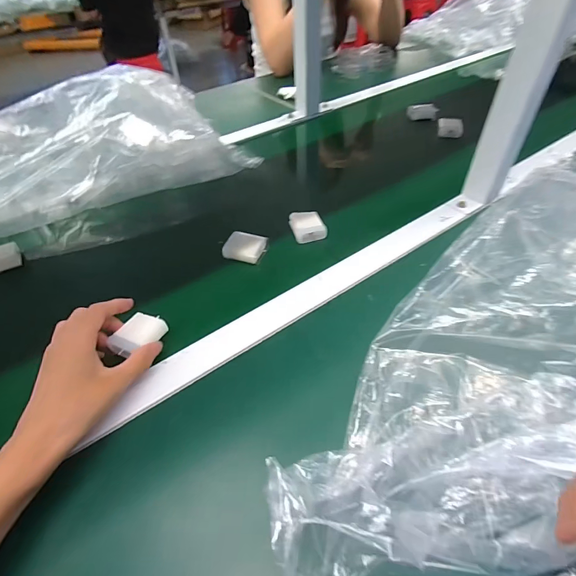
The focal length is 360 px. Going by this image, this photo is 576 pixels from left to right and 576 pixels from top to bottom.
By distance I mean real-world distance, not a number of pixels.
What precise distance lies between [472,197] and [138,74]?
63.0cm

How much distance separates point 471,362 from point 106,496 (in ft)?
1.165

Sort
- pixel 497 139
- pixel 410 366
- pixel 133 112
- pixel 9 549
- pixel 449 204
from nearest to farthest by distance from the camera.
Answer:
1. pixel 9 549
2. pixel 410 366
3. pixel 497 139
4. pixel 449 204
5. pixel 133 112

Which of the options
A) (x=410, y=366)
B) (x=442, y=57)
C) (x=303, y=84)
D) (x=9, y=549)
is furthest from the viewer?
(x=442, y=57)

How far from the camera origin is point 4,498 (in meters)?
0.243

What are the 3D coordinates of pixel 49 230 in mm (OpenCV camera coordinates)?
(-386, -93, 578)

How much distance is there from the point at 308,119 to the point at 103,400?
2.366 feet

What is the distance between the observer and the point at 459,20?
1179 millimetres

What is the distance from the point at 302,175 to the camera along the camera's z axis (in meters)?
0.913

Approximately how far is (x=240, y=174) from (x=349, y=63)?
626mm

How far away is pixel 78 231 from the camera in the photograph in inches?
24.59

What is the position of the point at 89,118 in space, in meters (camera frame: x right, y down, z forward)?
(-0.335, -0.287, 0.603)

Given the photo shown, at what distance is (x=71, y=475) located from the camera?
0.285m

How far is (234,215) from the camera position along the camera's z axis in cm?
65.4

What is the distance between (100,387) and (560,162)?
2.396ft

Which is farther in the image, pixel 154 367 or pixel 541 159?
pixel 541 159

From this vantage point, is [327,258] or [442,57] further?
[442,57]

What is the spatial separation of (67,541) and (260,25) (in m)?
1.203

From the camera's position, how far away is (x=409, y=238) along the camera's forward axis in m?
0.518

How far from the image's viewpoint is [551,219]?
1.697 feet

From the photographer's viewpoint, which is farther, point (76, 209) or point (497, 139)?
point (76, 209)

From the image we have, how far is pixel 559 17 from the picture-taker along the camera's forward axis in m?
0.377

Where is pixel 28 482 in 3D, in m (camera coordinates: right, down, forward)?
(-0.187, 0.140, 0.257)
